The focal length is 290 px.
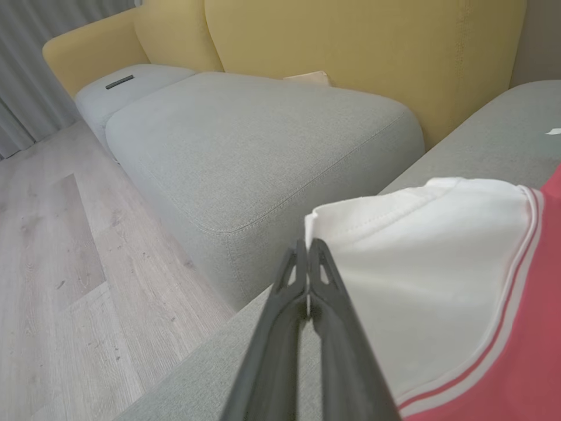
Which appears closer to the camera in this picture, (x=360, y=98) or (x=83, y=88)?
(x=360, y=98)

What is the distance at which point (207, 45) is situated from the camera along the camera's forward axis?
1381 mm

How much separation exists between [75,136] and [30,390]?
239.0 centimetres

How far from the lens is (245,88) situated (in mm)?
931

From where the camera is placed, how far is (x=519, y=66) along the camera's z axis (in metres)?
0.69

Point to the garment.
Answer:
(428, 256)

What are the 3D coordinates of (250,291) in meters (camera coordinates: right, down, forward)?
(-0.052, 0.143, 0.505)

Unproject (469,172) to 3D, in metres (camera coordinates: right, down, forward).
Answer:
(0.245, -0.050, 0.349)

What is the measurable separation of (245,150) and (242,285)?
27.2 centimetres

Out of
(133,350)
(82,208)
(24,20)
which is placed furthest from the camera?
(24,20)

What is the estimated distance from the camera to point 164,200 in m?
0.64

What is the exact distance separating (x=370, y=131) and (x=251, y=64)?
0.79m

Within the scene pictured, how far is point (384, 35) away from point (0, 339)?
4.689 feet

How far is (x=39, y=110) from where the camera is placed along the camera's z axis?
2.77m

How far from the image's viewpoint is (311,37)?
0.83 meters

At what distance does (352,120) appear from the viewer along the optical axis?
600mm

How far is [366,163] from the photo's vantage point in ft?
1.82

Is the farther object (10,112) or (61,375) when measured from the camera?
(10,112)
